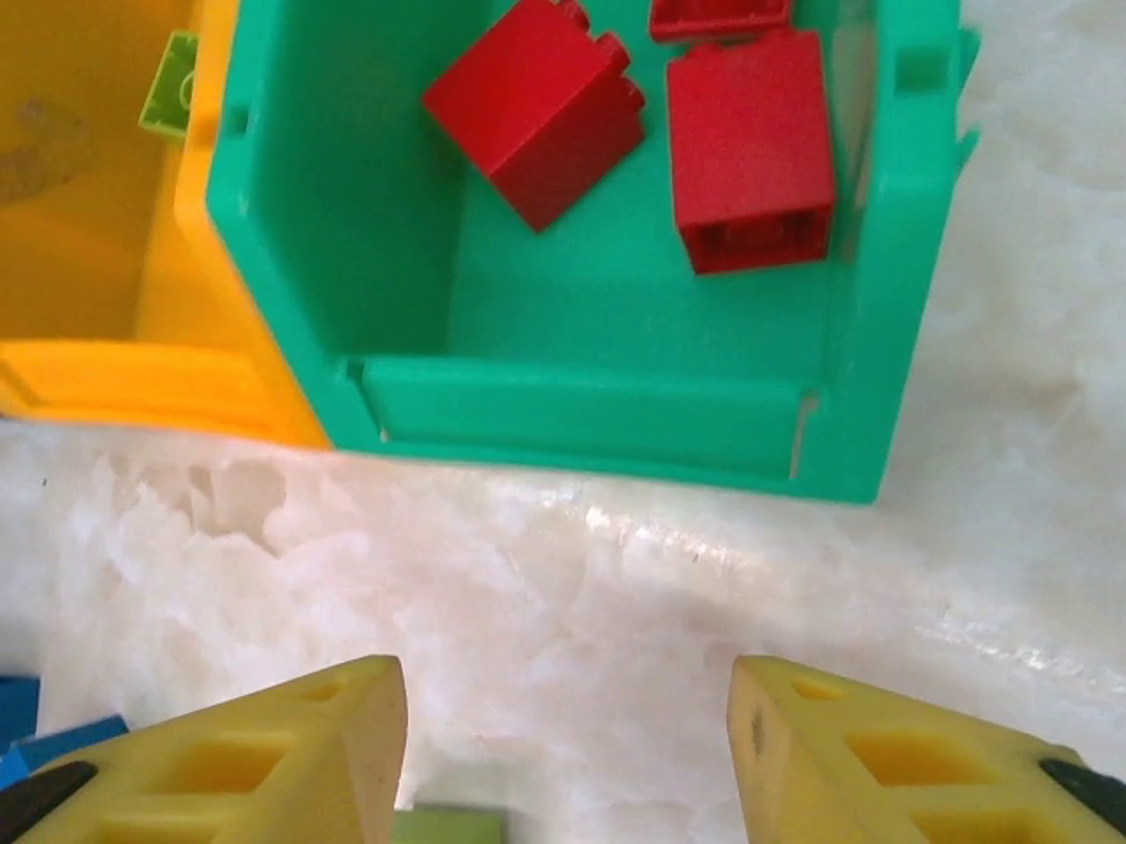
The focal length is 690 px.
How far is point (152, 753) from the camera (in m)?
0.065
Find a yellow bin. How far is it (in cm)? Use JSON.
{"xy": [131, 324], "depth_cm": 23.1}
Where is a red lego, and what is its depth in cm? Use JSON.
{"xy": [537, 104], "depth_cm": 15.5}
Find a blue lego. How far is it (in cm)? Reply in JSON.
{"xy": [29, 755], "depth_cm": 19.2}
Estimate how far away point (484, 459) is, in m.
0.154
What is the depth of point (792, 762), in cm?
7.0
